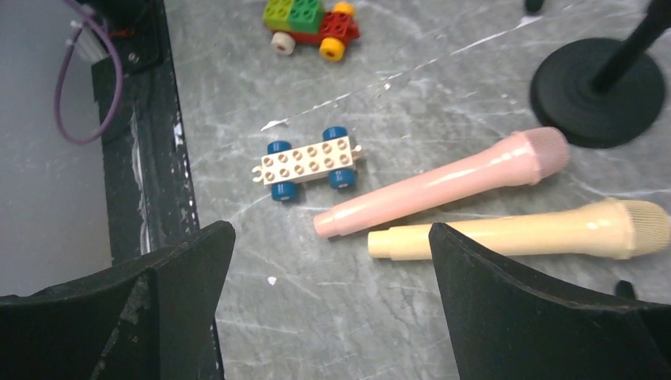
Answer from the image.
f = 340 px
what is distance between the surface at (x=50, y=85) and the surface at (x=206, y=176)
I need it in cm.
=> 32.8 centimetres.
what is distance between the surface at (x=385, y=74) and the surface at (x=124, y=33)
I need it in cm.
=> 38.6 centimetres.
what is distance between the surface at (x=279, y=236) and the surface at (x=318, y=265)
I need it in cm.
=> 5.4 centimetres.
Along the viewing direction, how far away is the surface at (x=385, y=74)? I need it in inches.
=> 15.3 inches.
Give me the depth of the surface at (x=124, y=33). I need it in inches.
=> 19.2 inches.
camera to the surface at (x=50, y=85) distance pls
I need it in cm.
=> 51.2 centimetres.
